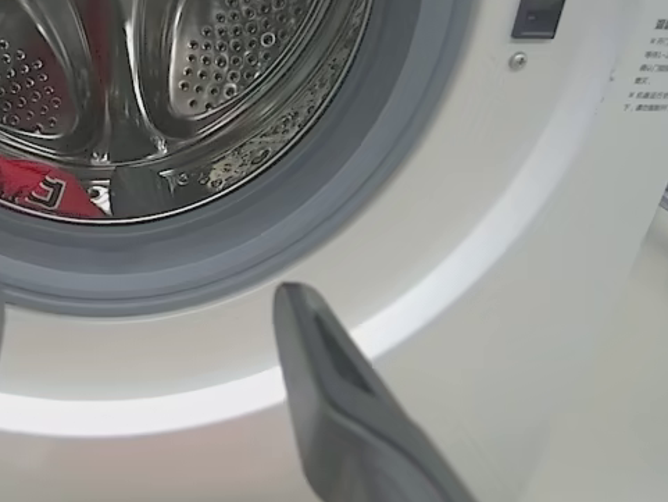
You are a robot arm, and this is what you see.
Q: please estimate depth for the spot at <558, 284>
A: 0.399 metres
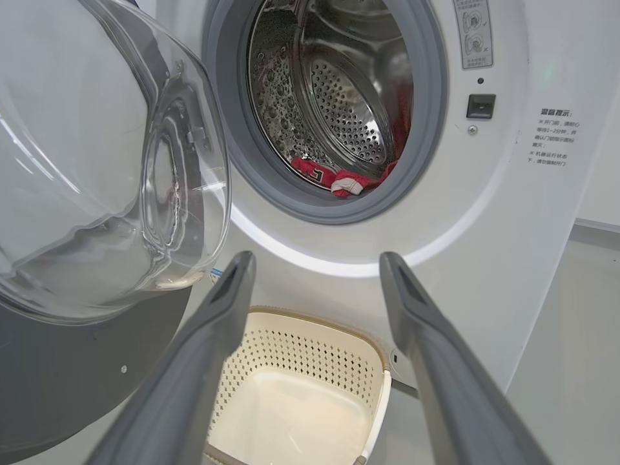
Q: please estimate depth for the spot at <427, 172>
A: 0.327 metres
